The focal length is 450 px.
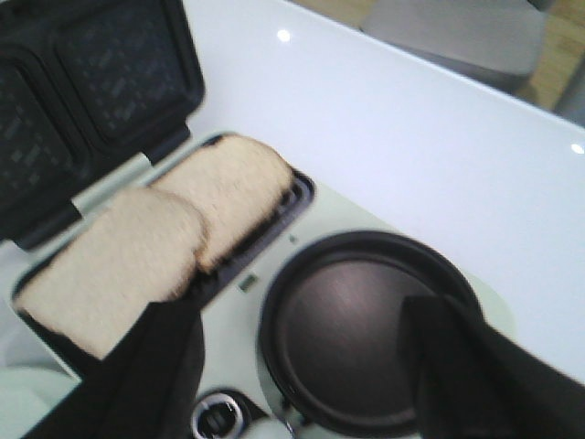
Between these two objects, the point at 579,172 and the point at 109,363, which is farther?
the point at 579,172

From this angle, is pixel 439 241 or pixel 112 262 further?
pixel 439 241

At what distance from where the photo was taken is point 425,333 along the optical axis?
0.326 ft

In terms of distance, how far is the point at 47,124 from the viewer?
1.135 ft

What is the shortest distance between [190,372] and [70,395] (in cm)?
2.5

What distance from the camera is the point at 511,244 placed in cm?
45.5

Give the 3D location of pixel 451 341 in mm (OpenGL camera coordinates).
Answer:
(34, -28, -96)

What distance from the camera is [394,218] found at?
1.539 feet

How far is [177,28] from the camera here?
395 millimetres

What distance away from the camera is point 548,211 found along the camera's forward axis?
479 mm

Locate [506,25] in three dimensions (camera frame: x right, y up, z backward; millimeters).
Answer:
(562, 476, -1177)

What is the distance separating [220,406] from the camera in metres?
0.293

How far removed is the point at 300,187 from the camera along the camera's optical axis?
16.42 inches

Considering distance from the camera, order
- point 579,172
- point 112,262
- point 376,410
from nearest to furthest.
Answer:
point 376,410, point 112,262, point 579,172

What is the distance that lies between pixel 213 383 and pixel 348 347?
102 mm

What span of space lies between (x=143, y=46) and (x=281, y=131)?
0.202 metres

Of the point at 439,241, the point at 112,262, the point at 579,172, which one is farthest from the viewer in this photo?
the point at 579,172

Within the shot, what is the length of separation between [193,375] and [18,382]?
1.120ft

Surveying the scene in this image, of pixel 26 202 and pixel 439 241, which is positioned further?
pixel 439 241

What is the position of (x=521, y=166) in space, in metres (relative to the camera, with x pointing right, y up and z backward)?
(0.262, 0.048, -0.514)

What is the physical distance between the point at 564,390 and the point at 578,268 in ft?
1.420

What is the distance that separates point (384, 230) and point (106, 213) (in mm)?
234

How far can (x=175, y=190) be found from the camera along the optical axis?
0.402 meters
